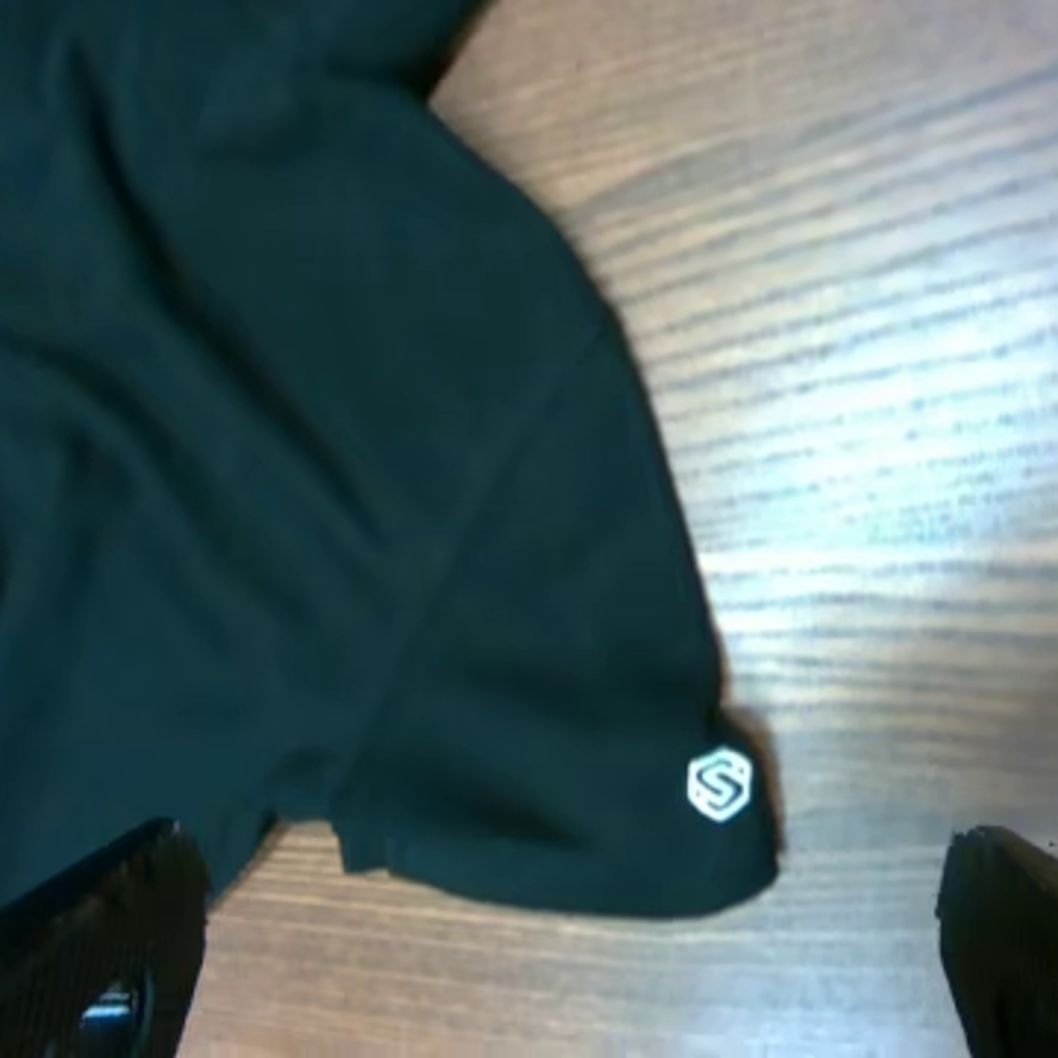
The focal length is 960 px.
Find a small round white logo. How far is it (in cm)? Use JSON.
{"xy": [718, 786], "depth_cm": 28.0}
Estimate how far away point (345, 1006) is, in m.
0.333
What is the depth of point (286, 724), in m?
0.338
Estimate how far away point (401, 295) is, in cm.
32.0
